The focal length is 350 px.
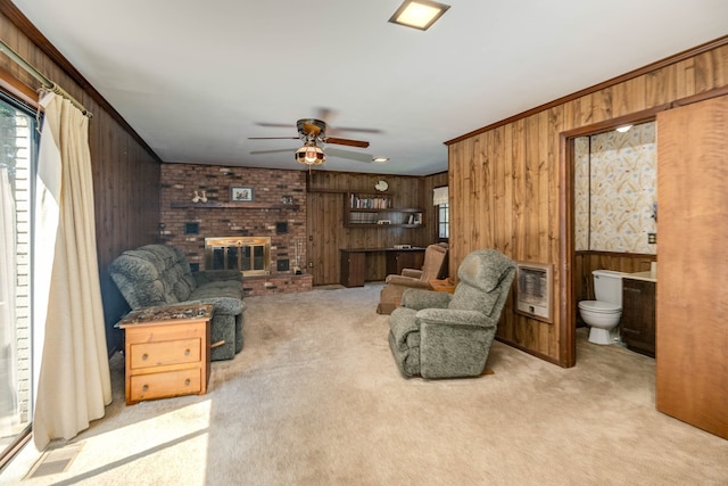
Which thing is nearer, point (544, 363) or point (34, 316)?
point (34, 316)

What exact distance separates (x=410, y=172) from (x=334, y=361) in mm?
5121

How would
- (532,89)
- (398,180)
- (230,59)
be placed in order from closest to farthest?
1. (230,59)
2. (532,89)
3. (398,180)

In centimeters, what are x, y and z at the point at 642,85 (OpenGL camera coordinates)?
(203, 114, -254)

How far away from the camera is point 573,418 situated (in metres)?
2.25

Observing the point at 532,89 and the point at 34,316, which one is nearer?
the point at 34,316

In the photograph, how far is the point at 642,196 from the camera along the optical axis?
387 cm

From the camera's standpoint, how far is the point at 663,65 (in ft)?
7.83

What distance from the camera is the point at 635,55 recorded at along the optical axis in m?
2.32

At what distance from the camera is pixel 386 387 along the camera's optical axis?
268 centimetres

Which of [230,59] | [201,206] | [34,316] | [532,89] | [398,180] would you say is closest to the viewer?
[34,316]

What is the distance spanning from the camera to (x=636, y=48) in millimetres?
2232

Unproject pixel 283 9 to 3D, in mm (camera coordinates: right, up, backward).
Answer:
(-424, 1232, -1841)

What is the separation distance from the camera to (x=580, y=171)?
4.32 metres

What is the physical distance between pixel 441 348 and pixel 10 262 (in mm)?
2852

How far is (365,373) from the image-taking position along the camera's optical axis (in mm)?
2922

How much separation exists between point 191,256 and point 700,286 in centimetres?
668

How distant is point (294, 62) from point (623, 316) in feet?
13.0

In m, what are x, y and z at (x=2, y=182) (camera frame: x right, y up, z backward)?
(-1.97, 0.33, -1.90)

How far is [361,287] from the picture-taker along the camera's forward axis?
276 inches

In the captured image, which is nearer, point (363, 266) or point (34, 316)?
point (34, 316)

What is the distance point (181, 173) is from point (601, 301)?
264 inches

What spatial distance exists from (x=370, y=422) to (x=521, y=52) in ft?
8.47
